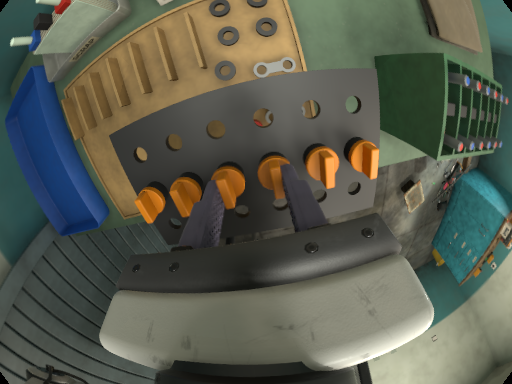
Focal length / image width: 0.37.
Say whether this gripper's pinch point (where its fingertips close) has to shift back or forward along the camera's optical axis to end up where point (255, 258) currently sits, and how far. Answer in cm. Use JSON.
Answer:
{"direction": "back", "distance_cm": 9.3}

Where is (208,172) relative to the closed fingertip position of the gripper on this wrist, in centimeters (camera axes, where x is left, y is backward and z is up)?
(4.1, -1.9, 1.0)

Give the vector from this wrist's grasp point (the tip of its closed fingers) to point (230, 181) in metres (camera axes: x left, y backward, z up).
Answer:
(0.017, 0.001, 0.001)

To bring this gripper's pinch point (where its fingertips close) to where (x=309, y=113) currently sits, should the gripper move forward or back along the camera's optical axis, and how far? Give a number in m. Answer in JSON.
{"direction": "forward", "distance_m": 0.139}

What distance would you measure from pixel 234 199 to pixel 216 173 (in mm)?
26

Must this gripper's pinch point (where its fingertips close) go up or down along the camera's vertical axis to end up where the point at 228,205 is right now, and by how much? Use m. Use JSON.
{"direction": "down", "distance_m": 0.018}

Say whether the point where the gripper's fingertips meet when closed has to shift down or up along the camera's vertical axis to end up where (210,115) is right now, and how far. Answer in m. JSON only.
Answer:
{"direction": "up", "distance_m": 0.055}

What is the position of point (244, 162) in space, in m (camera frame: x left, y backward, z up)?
(0.010, -0.167, 0.026)

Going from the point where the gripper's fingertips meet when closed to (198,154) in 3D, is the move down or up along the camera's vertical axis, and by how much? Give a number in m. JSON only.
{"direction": "up", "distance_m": 0.026}

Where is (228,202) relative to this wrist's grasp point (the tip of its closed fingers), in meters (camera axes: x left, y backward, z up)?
(0.018, 0.006, -0.016)

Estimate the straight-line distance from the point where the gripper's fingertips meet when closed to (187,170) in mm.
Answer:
65

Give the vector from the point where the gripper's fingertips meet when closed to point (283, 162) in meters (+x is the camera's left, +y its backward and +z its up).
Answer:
(-0.025, 0.006, 0.016)

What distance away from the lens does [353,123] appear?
0.147 m

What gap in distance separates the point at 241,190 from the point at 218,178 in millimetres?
27

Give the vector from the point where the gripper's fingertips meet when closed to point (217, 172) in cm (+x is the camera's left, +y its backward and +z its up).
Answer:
(2.8, 0.2, 0.8)

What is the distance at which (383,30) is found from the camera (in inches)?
7.94

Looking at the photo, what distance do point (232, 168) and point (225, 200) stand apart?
0.089 feet

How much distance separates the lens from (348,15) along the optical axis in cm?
19.7

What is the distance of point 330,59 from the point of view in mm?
247

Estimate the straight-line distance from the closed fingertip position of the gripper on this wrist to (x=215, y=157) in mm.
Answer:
41
